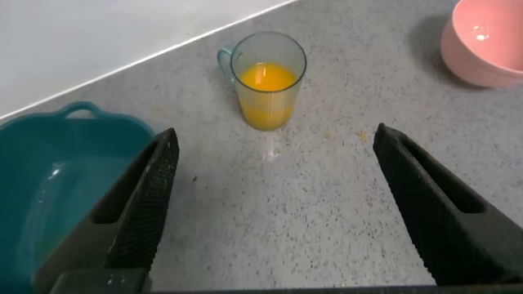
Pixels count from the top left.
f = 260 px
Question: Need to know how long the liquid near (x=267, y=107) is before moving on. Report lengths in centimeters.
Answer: Roughly 8.7 cm.

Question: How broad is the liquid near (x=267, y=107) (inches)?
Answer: Roughly 2.4 in.

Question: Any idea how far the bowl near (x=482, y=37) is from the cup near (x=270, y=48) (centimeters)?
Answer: Roughly 34.4 cm.

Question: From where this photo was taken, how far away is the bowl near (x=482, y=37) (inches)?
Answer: Roughly 15.7 in.

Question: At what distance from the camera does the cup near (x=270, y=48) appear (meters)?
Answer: Roughly 0.315 m.

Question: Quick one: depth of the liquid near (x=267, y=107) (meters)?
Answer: Roughly 0.301 m.

